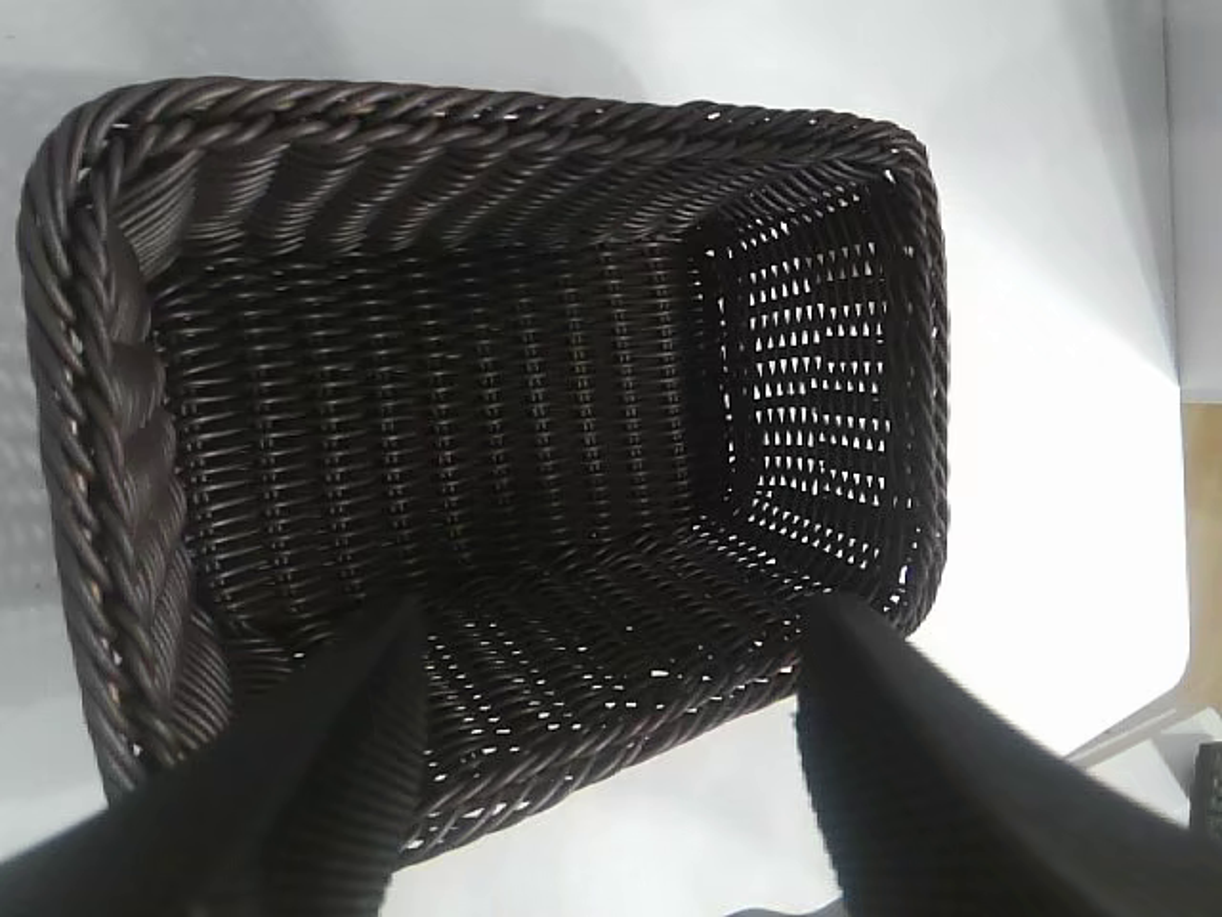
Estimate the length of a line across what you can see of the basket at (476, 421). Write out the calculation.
Physical size ≈ 19.2 cm
Edges: (483, 90), (483, 835)
Apparent size = 835 - 90 = 745 px
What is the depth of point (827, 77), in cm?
46.2
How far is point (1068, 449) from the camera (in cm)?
59.8
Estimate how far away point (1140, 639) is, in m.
0.662
